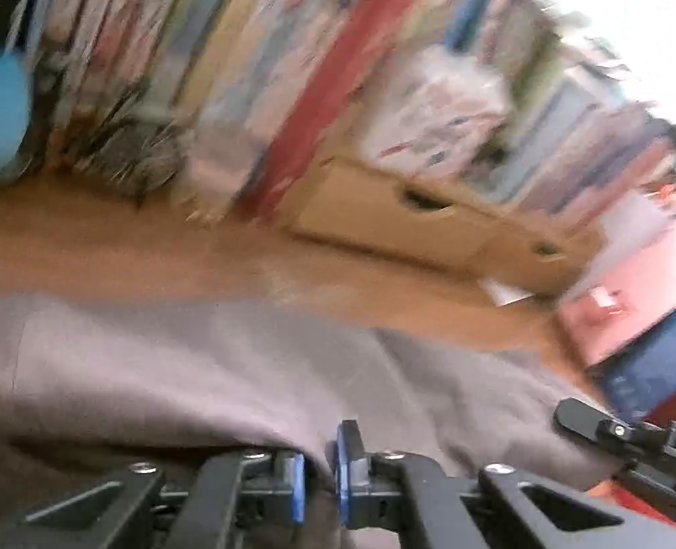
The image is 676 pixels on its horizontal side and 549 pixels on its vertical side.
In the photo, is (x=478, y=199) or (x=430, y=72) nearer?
(x=430, y=72)

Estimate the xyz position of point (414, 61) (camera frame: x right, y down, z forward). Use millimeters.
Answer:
(60, -169, 367)

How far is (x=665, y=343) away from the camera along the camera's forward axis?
522 millimetres

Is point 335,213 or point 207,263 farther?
point 335,213

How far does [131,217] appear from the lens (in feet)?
1.137

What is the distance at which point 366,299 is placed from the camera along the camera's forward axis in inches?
17.13

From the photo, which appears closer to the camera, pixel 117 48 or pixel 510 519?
pixel 510 519

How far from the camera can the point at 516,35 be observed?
443 millimetres

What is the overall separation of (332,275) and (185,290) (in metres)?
0.146

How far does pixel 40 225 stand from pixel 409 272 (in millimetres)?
353

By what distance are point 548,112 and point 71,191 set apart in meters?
0.471

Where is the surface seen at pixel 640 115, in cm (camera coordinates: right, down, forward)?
(38.4, -21.1, 53.2)

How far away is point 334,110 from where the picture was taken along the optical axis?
378 millimetres

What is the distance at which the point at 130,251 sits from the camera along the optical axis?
322 millimetres

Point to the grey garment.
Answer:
[167,367]

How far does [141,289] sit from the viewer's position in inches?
11.95

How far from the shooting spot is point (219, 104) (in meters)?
0.365

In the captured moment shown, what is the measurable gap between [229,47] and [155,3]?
68 mm
